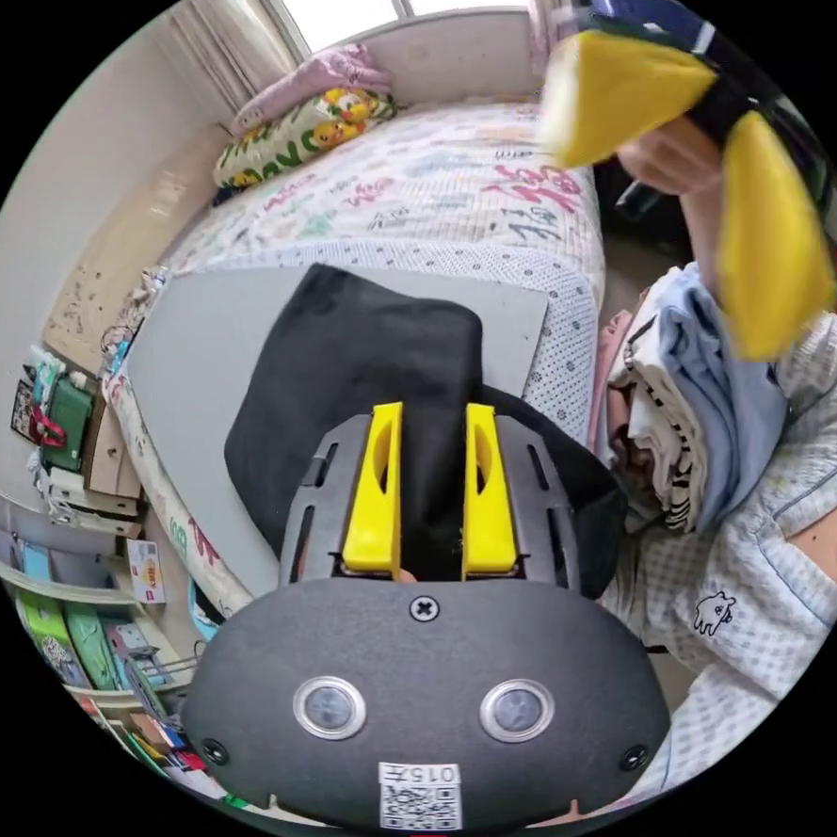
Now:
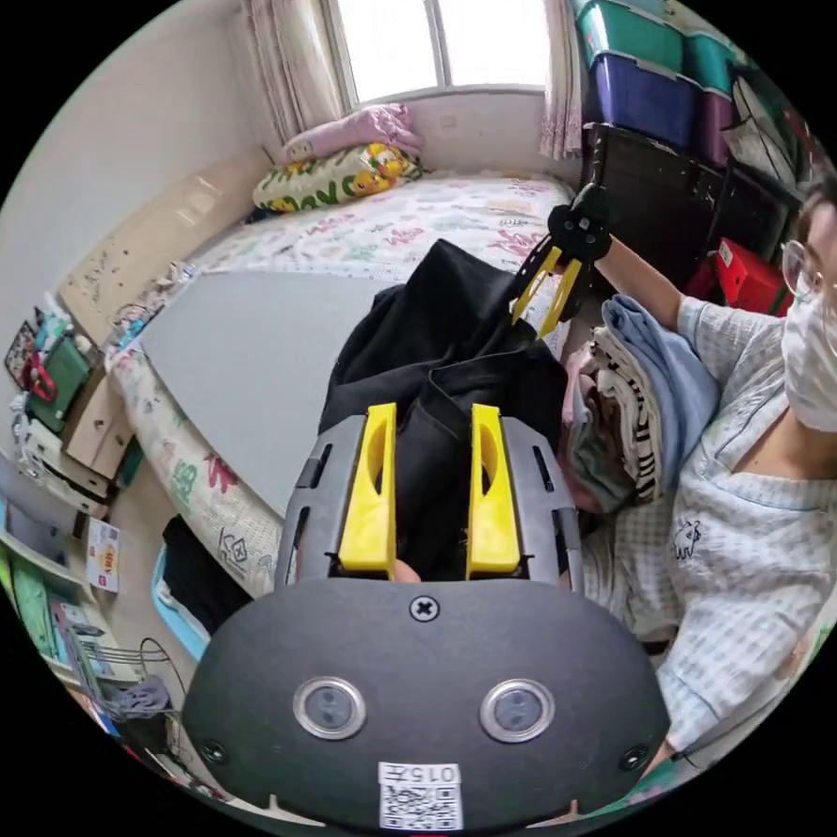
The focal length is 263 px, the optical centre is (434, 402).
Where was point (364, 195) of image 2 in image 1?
[330, 147]
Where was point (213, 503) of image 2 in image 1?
[205, 572]
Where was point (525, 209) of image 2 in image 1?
[527, 136]
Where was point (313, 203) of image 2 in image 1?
[275, 169]
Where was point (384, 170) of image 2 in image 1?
[349, 116]
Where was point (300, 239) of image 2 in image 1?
[256, 219]
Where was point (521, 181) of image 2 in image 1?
[516, 105]
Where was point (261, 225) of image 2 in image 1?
[225, 206]
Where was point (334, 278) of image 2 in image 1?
[284, 270]
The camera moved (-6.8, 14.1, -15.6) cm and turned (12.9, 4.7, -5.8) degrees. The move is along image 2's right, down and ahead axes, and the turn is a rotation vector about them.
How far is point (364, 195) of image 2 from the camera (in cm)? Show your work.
In image 1: (330, 147)
Lens distortion: too large to triangulate
Estimated depth ~ 134.3 cm
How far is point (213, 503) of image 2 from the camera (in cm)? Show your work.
In image 1: (205, 572)
Lens distortion: too large to triangulate
Estimated depth ~ 35.0 cm
